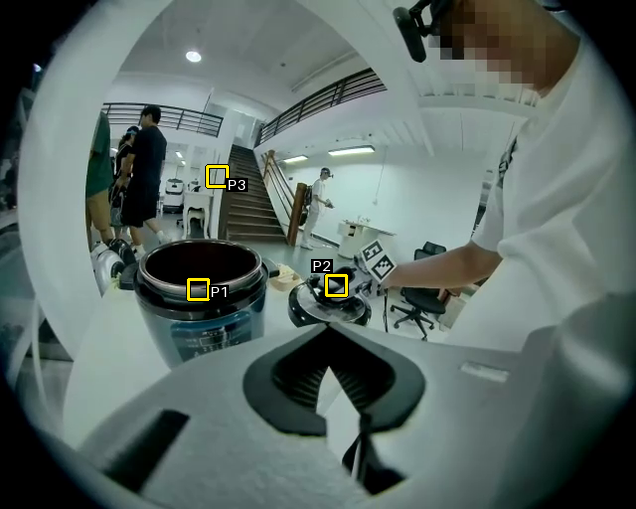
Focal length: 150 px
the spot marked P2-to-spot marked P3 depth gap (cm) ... 148
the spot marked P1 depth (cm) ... 15
